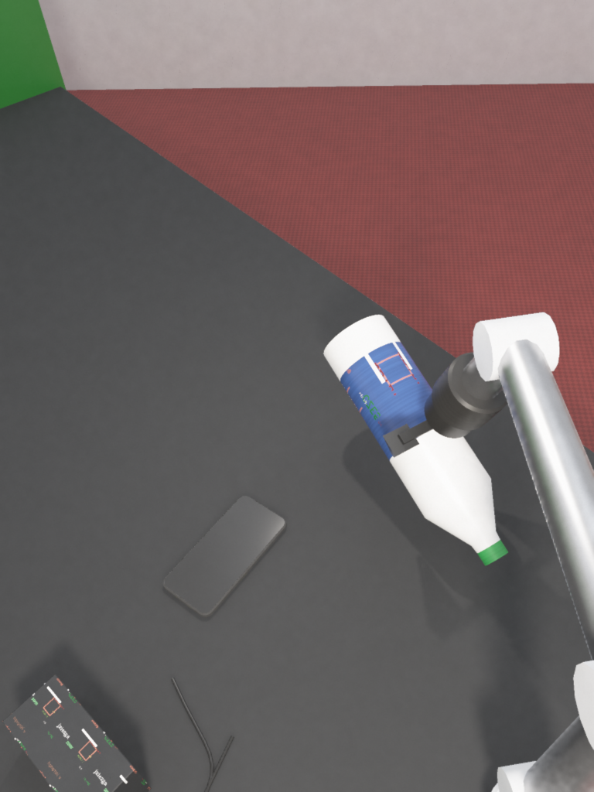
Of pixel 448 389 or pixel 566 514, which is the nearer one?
pixel 566 514

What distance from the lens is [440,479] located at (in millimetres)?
781

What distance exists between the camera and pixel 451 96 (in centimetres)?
321.0

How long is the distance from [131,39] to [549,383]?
3.347m

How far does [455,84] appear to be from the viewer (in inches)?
129.24

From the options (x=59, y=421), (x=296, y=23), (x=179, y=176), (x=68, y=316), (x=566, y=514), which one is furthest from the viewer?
(x=296, y=23)

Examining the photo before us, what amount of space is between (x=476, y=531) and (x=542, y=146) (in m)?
2.516

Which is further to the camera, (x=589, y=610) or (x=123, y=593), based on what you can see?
(x=123, y=593)

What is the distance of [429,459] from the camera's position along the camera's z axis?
2.585ft

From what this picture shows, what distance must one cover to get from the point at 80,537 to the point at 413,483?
16.70 inches

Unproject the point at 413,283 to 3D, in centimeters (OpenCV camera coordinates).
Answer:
(38.6, -37.3, 234.2)

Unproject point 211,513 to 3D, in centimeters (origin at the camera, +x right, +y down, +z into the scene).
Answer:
(-11.0, 15.0, 90.7)

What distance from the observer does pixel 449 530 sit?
80.0cm

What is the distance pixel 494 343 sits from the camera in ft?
1.959

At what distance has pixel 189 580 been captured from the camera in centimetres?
83.6

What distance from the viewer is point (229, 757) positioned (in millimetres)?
711

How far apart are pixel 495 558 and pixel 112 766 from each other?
44.0cm
